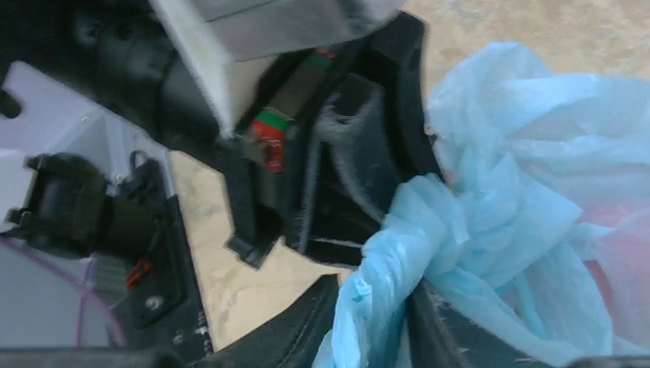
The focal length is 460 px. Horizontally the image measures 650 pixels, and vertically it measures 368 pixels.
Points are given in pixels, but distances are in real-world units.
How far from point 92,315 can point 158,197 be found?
0.15 m

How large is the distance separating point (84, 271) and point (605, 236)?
576 mm

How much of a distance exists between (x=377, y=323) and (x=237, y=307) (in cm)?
35.2

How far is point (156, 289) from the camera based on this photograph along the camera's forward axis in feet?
1.63

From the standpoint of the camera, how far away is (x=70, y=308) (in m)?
0.57

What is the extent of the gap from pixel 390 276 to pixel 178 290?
404 millimetres

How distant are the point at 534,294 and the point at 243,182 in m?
0.13

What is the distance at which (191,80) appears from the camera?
151mm

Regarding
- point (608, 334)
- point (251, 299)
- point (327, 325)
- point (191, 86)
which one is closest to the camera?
point (327, 325)

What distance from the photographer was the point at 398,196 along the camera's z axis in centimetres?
15.1

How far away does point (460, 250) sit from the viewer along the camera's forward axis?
0.15m

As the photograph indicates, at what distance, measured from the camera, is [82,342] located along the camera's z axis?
1.772 ft

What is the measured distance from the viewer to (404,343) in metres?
0.12

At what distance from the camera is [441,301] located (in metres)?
0.11

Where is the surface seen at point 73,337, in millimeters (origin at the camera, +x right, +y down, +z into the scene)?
(-288, 178, 552)

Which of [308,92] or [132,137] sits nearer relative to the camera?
[308,92]

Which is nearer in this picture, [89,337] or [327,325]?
[327,325]

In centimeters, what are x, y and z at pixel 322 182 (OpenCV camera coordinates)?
(0.0, 0.0, 14.4)

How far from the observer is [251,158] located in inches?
4.96

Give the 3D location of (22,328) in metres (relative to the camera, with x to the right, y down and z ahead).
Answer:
(-0.384, 0.186, 0.619)

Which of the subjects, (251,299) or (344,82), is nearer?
(344,82)

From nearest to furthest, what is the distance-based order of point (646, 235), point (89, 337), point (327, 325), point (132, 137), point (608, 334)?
point (327, 325) < point (608, 334) < point (646, 235) < point (89, 337) < point (132, 137)

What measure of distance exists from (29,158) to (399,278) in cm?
40.4
